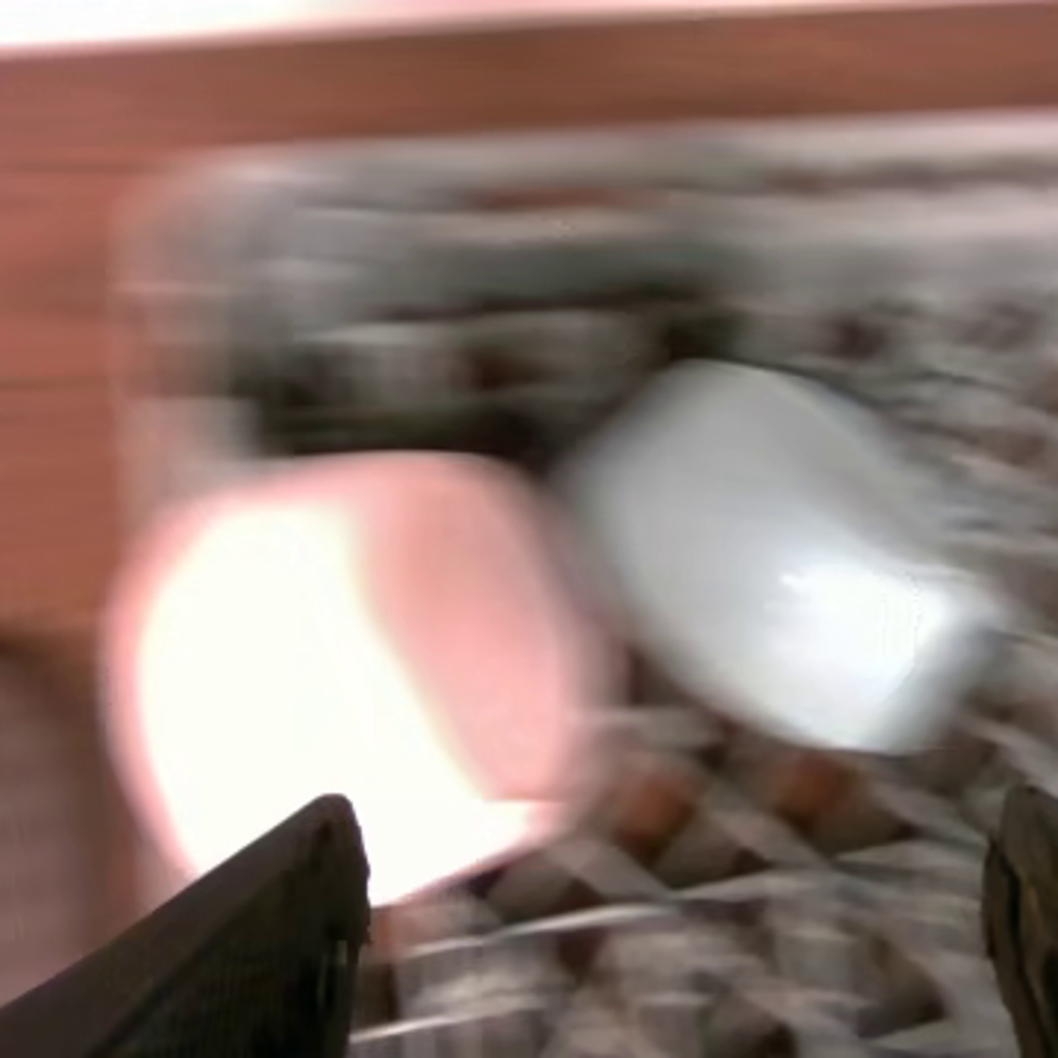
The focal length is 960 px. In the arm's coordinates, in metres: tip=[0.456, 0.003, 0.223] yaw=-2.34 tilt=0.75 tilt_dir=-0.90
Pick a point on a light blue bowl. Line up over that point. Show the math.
Light blue bowl: at (777, 589)
Spot straight below the gripper: (580, 848)
Offset right in the picture ≈ 0.042 m
Offset up in the picture ≈ 0.062 m
Picture right, in the arm's axes = (cos(yaw), sin(yaw)) = (cos(-2.34), sin(-2.34)) = (-0.696, -0.718)
Picture up, in the arm's axes = (-sin(yaw), cos(yaw)) = (0.718, -0.696)
Move = offset right · picture right + offset up · picture up = 0.042 · (-0.696, -0.718) + 0.062 · (0.718, -0.696) = (0.015, -0.073) m
Goal = tip + move = (0.456, 0.003) + (0.015, -0.073) = (0.471, -0.070) m
Distance to move = √(0.015² + (-0.073)²) = 0.075 m
Lined up to begin with (within 0.02 m)? 0.075 ≥ 0.02, so no
